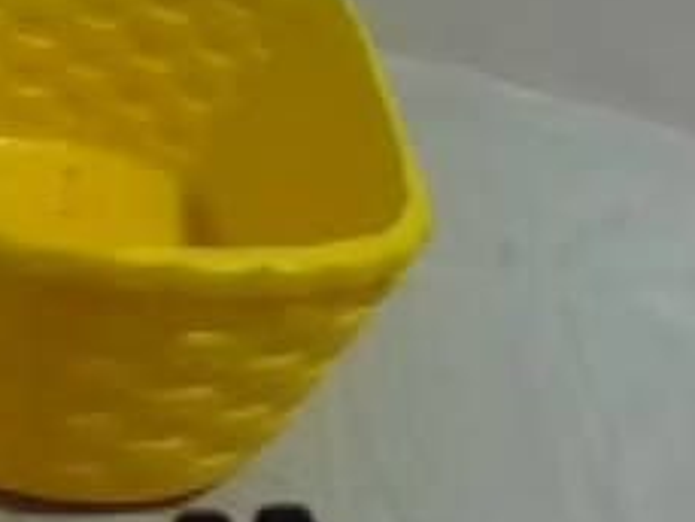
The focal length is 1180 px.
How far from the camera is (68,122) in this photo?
0.51 m

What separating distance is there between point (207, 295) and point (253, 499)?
4.57 inches

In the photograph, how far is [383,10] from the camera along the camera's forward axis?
699 millimetres

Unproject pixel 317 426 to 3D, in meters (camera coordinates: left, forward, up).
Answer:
(0.011, 0.428, -0.060)

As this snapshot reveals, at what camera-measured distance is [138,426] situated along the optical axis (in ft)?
1.08

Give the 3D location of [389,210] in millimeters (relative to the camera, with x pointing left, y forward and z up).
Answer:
(-13, 355, 15)

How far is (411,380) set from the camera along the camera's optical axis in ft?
1.53

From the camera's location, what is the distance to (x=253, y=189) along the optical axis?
478mm

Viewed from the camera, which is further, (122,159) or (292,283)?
(122,159)

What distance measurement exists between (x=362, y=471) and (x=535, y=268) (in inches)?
7.30

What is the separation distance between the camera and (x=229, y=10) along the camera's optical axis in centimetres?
48.7

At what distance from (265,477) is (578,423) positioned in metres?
0.15

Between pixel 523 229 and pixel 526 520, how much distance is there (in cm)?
20.2

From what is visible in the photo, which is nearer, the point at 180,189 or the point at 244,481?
the point at 244,481

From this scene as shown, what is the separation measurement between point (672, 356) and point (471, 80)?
0.24 meters

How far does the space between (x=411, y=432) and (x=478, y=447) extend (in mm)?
27

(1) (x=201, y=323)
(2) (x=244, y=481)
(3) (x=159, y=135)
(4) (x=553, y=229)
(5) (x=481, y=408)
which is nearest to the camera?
(1) (x=201, y=323)

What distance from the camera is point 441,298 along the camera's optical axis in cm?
51.6

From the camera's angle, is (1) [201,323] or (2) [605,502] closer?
(1) [201,323]

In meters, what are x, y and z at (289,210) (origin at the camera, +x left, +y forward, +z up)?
(0.022, 0.442, 0.019)

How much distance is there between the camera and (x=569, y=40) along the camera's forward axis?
0.71 m

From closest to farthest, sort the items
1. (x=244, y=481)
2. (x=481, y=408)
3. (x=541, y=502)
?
1. (x=244, y=481)
2. (x=541, y=502)
3. (x=481, y=408)

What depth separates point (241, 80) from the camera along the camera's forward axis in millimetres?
498
